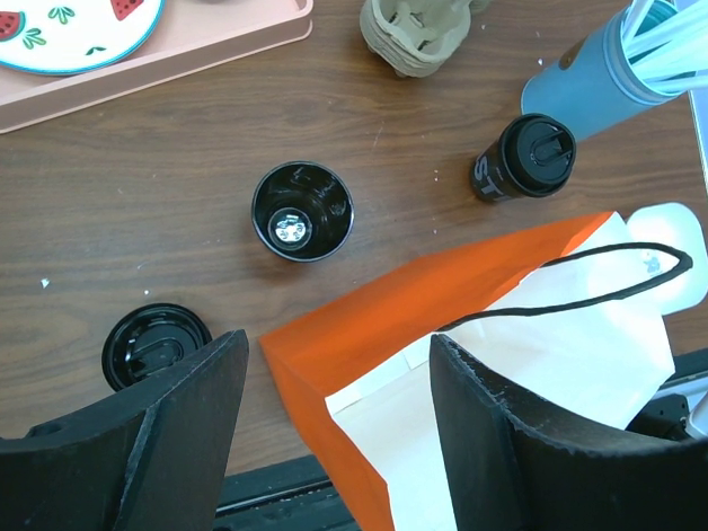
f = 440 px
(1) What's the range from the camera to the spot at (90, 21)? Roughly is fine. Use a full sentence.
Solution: The spot at (90, 21) has a depth from the camera of 42 centimeters.
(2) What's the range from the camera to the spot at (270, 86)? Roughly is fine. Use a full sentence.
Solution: The depth of the spot at (270, 86) is 49 centimeters.
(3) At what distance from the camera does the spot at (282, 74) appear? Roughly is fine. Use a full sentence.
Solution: The distance from the camera to the spot at (282, 74) is 49 centimeters.
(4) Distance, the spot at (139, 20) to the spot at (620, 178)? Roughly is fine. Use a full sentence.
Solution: The segment joining the spot at (139, 20) and the spot at (620, 178) has a length of 63 centimeters.
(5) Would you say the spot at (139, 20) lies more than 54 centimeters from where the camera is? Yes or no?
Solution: No
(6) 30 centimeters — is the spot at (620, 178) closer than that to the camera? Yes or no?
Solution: No
